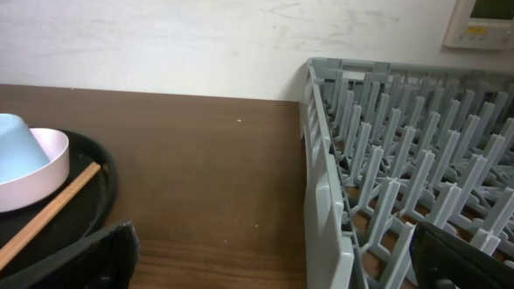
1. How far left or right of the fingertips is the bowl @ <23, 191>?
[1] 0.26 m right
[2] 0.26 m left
[2]
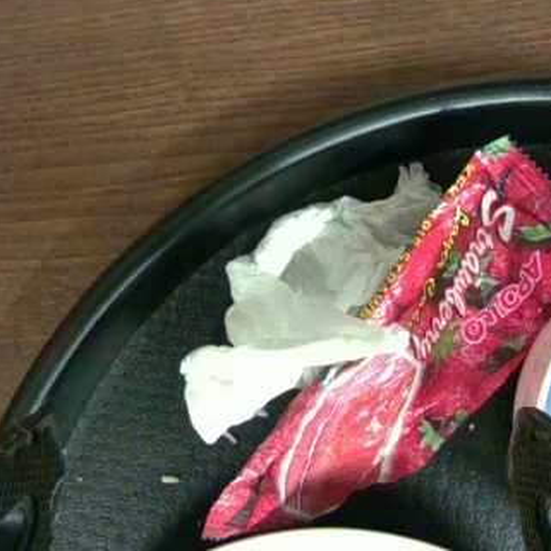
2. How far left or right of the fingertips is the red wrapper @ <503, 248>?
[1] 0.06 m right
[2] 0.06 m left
[1]
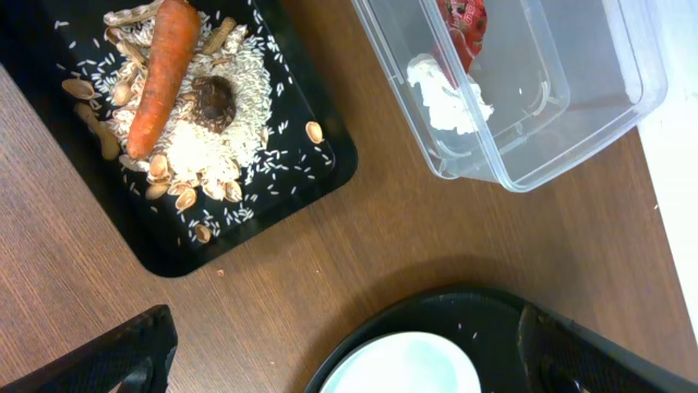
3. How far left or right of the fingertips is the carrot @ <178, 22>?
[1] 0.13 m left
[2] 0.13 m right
[1]
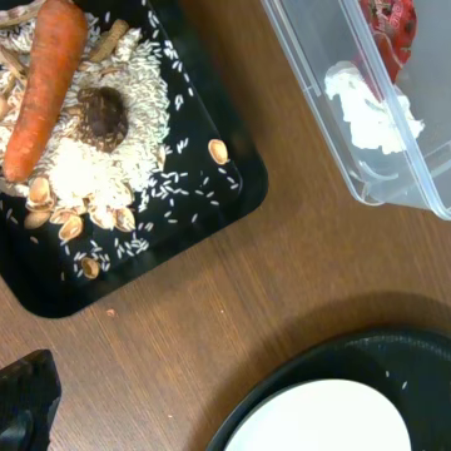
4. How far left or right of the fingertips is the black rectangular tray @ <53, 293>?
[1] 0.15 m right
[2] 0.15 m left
[2]
